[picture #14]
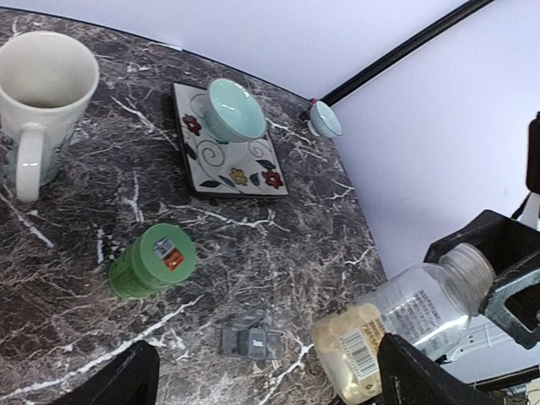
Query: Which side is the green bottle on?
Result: Left
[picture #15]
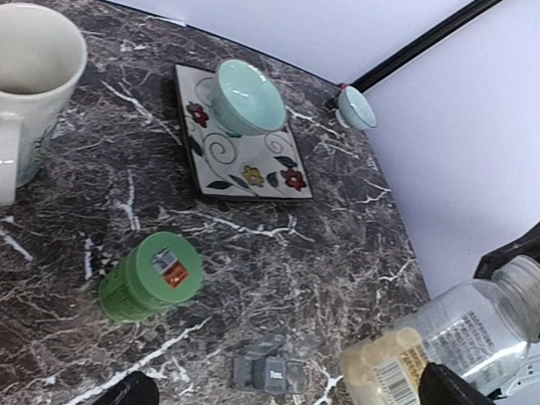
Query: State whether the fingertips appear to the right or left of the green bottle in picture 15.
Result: Right
